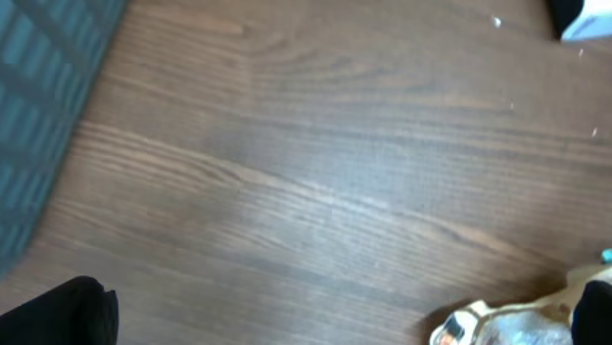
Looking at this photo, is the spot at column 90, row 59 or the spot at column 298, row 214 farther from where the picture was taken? The spot at column 298, row 214.
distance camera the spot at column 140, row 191 39.2 cm.
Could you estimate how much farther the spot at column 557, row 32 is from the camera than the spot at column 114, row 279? 6.5 cm.
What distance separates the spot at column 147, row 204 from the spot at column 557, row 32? 41.9 cm.
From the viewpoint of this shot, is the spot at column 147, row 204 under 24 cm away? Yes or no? No.
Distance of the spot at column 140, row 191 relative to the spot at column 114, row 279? 7.1 cm.
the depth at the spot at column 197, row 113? 40.4 cm.
